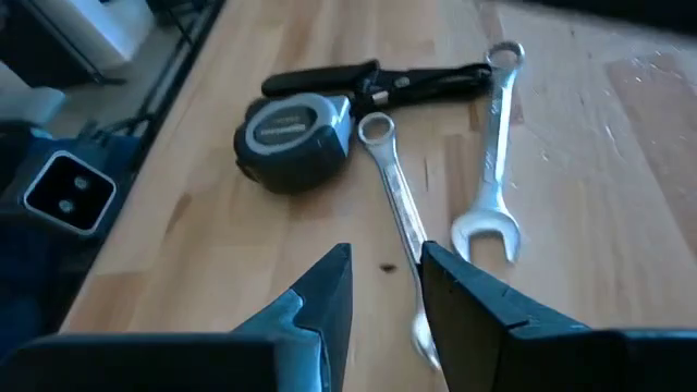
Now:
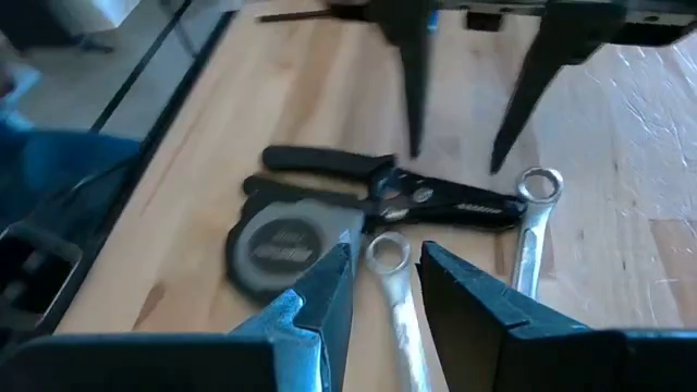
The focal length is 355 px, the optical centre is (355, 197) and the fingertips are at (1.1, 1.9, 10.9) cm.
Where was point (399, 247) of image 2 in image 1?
[385, 122]
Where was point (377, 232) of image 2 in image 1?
[364, 116]
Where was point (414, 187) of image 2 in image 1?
[395, 79]
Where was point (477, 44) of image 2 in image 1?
out of view
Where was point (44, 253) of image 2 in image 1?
[86, 178]
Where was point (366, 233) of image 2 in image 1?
[354, 116]
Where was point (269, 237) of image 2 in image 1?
[270, 122]
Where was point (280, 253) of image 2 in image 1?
[281, 129]
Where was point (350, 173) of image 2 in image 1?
[336, 82]
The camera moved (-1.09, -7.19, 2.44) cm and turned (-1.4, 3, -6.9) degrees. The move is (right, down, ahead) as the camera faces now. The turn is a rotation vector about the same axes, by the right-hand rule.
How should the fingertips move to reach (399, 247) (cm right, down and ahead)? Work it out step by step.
In image 1: (385, 122)
Lens distortion: small
Without the rotation = (385, 122) rotated by (1.4, -3, 6.9) degrees = (376, 116)
Parallax in y = 116 - 247 = -131 px
Pixels from centre = 116 - 197 = -81 px
Depth = (focal length * move down - pixels from centre * move ahead) / parallax = (355 * (-7.19) - (-81) * 2.44) / (-131) = (-2552.45 - (-197.64)) / (-131) = -2354.81 / (-131) = 18.0 cm
Right of the camera = (x - centre x) * depth / focal length = (399 - 355) * 18.0 / 355 = 2.2 cm
Down from the camera = (y - centre y) * depth / focal length = (247 - 197) * 18.0 / 355 = 2.5 cm
Offset = (right, down, depth) - fingertips = (2.2, 2.5, 18.0) - (1.1, 1.9, 10.9) = (1.1, 0.6, 7.1) cm
Between the fingers? no
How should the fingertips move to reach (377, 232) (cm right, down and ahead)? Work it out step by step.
In image 1: (364, 116)
Lens distortion: small
Without the rotation = (364, 116) rotated by (1.4, -3, 6.9) degrees = (356, 107)
Parallax in y = 107 - 232 = -125 px
Pixels from centre = 107 - 197 = -90 px
Depth = (focal length * move down - pixels from centre * move ahead) / parallax = (355 * (-7.19) - (-90) * 2.44) / (-125) = (-2552.45 - (-219.6)) / (-125) = -2332.85 / (-125) = 18.7 cm
Right of the camera = (x - centre x) * depth / focal length = (377 - 355) * 18.7 / 355 = 1.2 cm
Down from the camera = (y - centre y) * depth / focal length = (232 - 197) * 18.7 / 355 = 1.8 cm
Offset = (right, down, depth) - fingertips = (1.2, 1.8, 18.7) - (1.1, 1.9, 10.9) = (0.1, -0.1, 7.8) cm
Between the fingers? no
